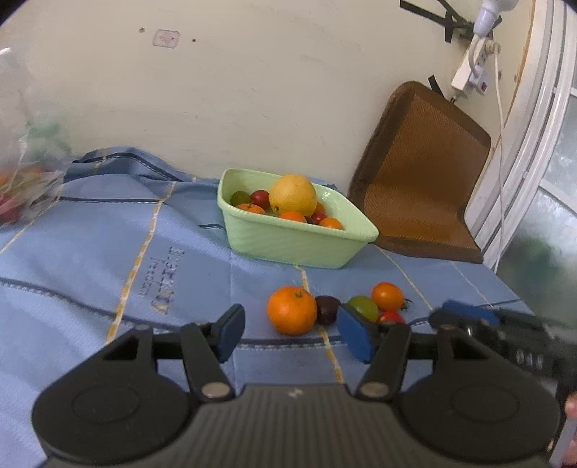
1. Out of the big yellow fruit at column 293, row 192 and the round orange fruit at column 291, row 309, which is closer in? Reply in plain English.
Looking at the big yellow fruit at column 293, row 192 and the round orange fruit at column 291, row 309, what sits nearer the lens is the round orange fruit.
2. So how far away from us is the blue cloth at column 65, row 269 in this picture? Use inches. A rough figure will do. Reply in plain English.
The camera is separated from the blue cloth at column 65, row 269 by 6 inches.
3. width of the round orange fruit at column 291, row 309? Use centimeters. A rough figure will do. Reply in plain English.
A gripper closing on the round orange fruit at column 291, row 309 needs an opening of about 4 centimeters.
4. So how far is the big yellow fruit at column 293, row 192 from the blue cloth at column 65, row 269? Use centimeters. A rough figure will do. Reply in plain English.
distance from the big yellow fruit at column 293, row 192 to the blue cloth at column 65, row 269 is roughly 26 centimeters
